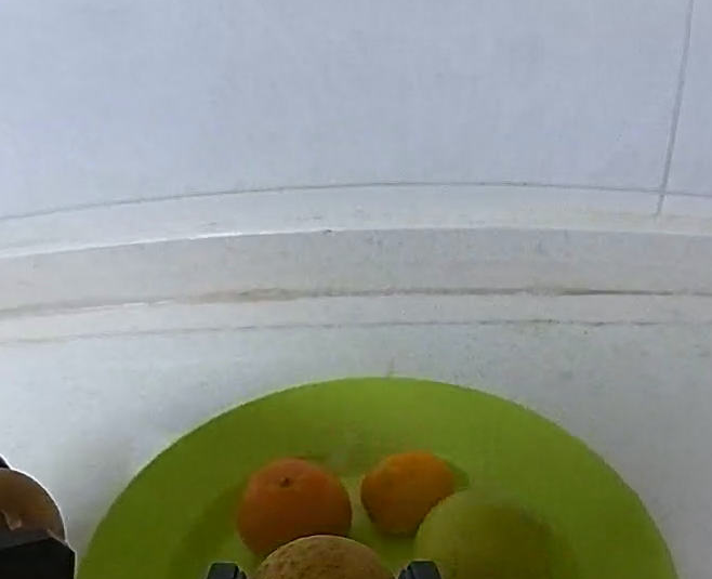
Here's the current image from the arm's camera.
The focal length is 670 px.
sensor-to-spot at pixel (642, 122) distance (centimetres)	35
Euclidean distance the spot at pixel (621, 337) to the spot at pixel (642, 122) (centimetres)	12
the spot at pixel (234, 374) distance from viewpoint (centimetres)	34
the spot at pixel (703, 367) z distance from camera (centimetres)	33
